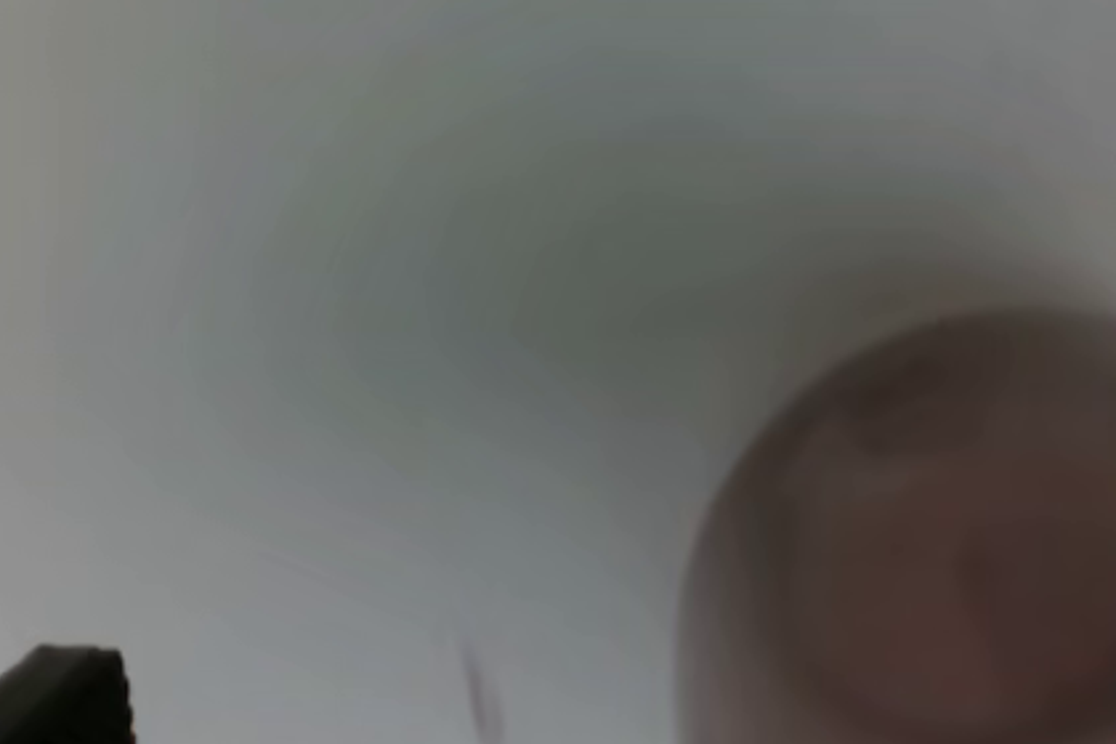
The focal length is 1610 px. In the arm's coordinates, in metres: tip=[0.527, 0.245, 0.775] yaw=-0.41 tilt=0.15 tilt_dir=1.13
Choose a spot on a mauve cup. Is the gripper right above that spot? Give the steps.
Mauve cup: at (965, 561)
Going straight down, the gripper lands at: (639, 464)
Offset right in the picture ≈ 0.034 m
Offset up in the picture ≈ -0.011 m
Picture right, in the arm's axes = (cos(yaw), sin(yaw)) = (cos(-0.41), sin(-0.41)) = (0.917, -0.399)
Picture up, in the arm's axes = (-sin(yaw), cos(yaw)) = (0.399, 0.917)
Move = offset right × picture right + offset up × picture up = 0.034 × (0.917, -0.399) + (-0.011) × (0.399, 0.917) = (0.027, -0.024) m
Goal = tip + move = (0.527, 0.245) + (0.027, -0.024) = (0.554, 0.221) m
Length of the move = √(0.027² + (-0.024)²) = 0.036 m
Lined up (within 0.02 m)? 0.036 ≥ 0.02, so no
